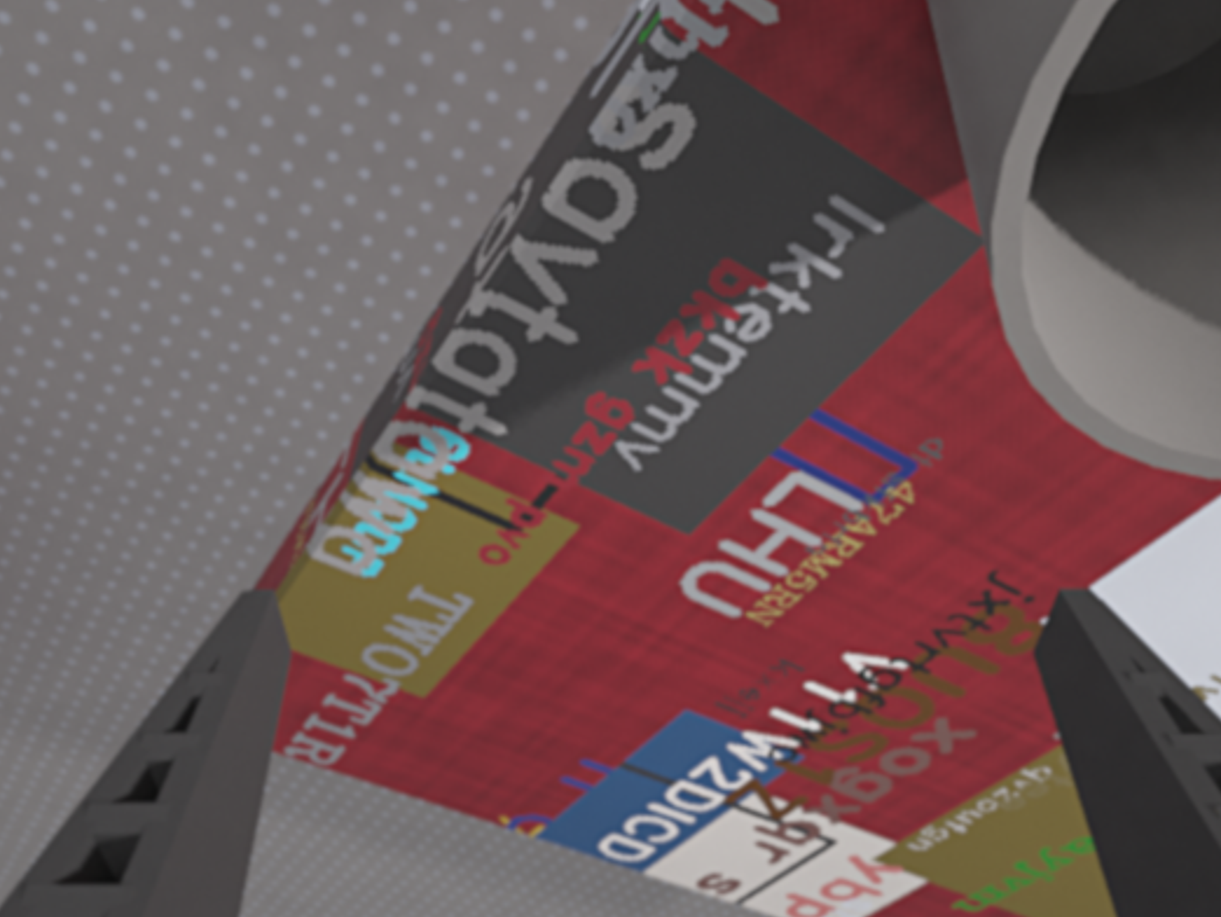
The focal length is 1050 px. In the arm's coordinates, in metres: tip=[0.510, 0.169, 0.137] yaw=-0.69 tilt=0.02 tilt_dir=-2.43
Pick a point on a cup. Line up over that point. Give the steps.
Cup: pixel (1142, 143)
Where the gripper would land: (635, 261)
Gap right in the image ≈ 0.079 m
Gap up in the image ≈ 0.033 m
Image right, in the arm's axes = (cos(yaw), sin(yaw)) = (cos(-0.69), sin(-0.69)) = (0.771, -0.637)
Image up, in the arm's axes = (-sin(yaw), cos(yaw)) = (0.637, 0.771)
Move = gap right · image right + gap up · image up = 0.079 · (0.771, -0.637) + 0.033 · (0.637, 0.771) = (0.082, -0.025) m
Goal = tip + move = (0.510, 0.169) + (0.082, -0.025) = (0.592, 0.144) m
Length of the move = √(0.082² + (-0.025)²) = 0.086 m
Already lined up (within 0.02 m)? 0.086 ≥ 0.02, so no
